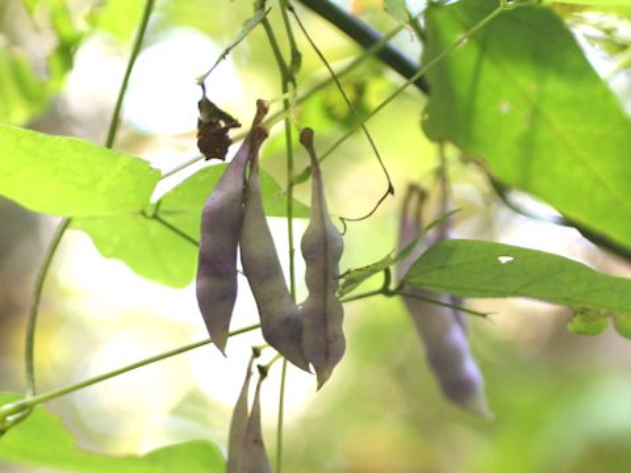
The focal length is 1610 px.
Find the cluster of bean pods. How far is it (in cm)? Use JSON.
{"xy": [264, 264], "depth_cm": 25.6}
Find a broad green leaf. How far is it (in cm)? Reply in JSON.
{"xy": [159, 238], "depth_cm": 33.5}
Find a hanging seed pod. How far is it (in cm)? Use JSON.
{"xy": [321, 279], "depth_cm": 25.5}
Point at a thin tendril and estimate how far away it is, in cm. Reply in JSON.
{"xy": [355, 112], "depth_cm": 27.9}
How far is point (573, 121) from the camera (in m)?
0.324
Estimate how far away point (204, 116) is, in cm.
27.1
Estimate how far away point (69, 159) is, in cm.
27.8
